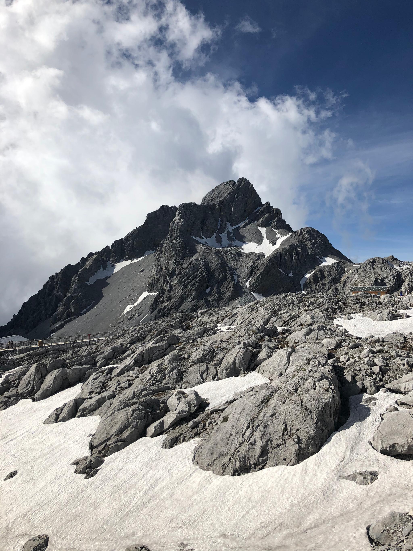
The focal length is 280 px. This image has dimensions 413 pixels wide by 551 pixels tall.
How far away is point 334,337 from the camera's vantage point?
28406mm

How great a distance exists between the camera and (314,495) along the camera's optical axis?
1312cm

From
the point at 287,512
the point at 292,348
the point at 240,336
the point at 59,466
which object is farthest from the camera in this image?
the point at 240,336

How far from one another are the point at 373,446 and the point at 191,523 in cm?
1000

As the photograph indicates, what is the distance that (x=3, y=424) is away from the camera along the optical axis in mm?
30328

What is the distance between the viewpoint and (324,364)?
21.5m

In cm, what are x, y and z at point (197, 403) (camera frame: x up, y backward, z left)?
(-1024, -2252, 75)

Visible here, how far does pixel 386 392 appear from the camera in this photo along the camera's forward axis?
1827cm

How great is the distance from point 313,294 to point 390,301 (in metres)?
13.1

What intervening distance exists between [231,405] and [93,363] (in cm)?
2704

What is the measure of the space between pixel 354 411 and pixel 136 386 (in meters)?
19.2

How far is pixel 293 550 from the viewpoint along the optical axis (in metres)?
11.2

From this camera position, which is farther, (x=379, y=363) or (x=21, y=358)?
(x=21, y=358)

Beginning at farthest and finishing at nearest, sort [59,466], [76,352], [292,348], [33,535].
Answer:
1. [76,352]
2. [292,348]
3. [59,466]
4. [33,535]

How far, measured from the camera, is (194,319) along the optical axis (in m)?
63.4

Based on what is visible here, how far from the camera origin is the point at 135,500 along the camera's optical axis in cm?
1612

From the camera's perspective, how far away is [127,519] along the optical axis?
49.3ft

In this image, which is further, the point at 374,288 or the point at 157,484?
the point at 374,288

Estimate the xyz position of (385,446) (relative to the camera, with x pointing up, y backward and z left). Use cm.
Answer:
(-848, -1394, -884)

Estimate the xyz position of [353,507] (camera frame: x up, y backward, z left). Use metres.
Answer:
(-9.94, -12.06, -6.28)

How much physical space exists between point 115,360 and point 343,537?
112 ft

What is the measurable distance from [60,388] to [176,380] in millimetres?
17231

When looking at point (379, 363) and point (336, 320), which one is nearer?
point (379, 363)
